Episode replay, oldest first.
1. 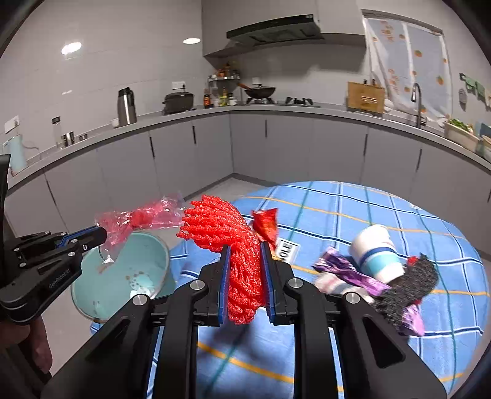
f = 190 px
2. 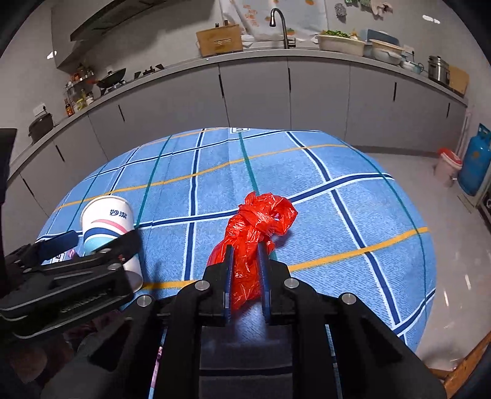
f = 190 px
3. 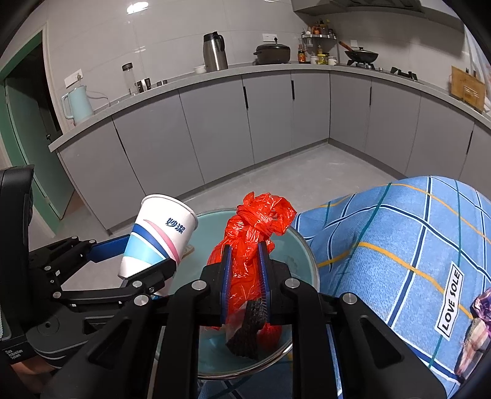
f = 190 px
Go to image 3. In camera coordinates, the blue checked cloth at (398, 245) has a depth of 15 centimetres.
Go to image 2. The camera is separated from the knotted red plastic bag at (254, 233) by 12 centimetres.
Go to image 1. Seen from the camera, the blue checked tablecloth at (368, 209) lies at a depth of 37 centimetres.
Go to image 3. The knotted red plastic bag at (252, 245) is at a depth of 12 centimetres.
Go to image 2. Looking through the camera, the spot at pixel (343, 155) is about 22 centimetres away.
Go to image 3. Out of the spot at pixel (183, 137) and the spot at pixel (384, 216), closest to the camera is the spot at pixel (384, 216).
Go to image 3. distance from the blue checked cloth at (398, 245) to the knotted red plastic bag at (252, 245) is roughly 17 centimetres
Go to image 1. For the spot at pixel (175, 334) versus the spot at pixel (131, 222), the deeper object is the spot at pixel (131, 222).
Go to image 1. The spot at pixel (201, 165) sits 163 centimetres from the camera.
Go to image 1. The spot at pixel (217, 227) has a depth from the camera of 13 centimetres.
